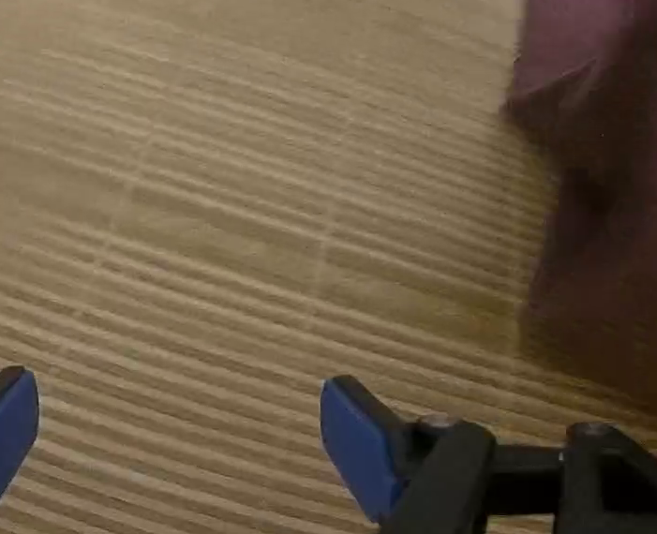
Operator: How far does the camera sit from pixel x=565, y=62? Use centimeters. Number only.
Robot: 28.6
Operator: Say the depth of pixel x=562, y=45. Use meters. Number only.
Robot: 0.293
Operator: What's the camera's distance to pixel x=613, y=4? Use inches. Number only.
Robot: 12.4
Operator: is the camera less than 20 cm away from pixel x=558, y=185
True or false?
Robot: False
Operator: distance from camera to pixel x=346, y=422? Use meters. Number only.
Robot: 0.120
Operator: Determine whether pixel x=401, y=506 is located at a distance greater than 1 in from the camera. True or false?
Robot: True
